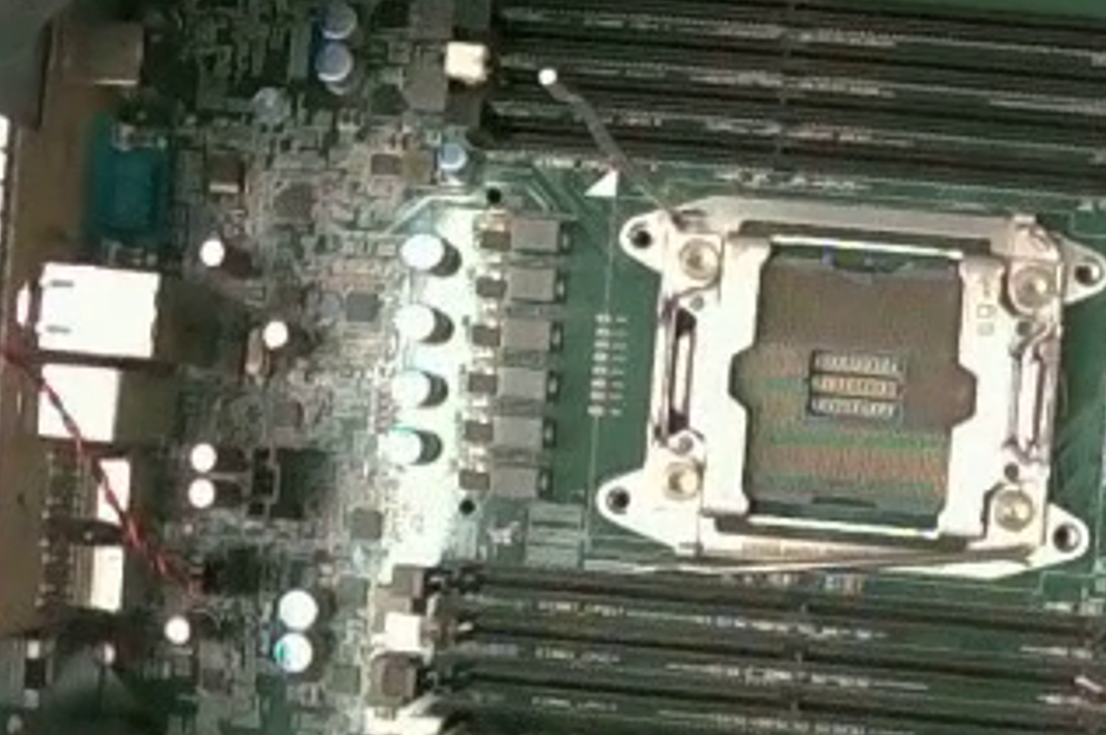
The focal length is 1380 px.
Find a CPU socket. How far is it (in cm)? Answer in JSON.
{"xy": [855, 365], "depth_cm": 29.1}
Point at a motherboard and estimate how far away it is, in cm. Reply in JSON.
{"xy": [771, 432], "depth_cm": 29.1}
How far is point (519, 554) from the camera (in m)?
0.295
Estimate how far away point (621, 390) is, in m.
0.294
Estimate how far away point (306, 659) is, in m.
0.288
